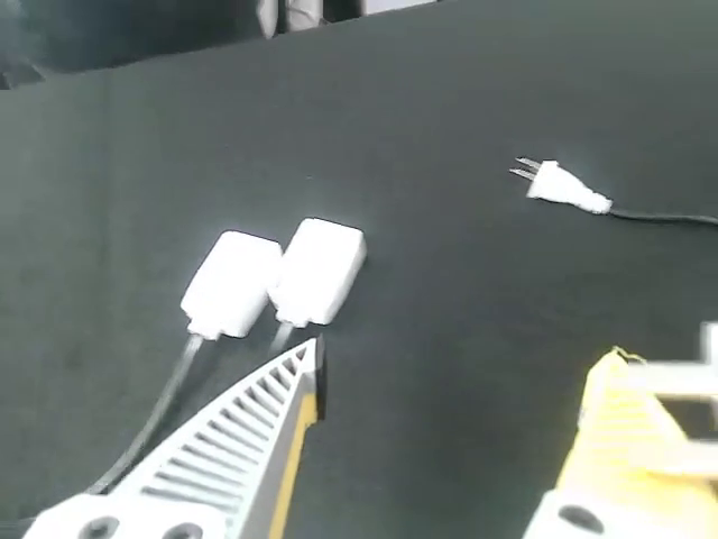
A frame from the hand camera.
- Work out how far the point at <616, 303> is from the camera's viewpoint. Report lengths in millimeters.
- 266 mm
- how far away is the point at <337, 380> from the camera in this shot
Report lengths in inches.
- 10.5 in
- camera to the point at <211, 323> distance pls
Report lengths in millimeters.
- 285 mm
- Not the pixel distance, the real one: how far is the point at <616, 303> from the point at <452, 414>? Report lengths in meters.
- 0.107 m
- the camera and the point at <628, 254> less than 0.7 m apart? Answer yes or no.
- yes
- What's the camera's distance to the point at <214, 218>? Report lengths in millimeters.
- 381 mm
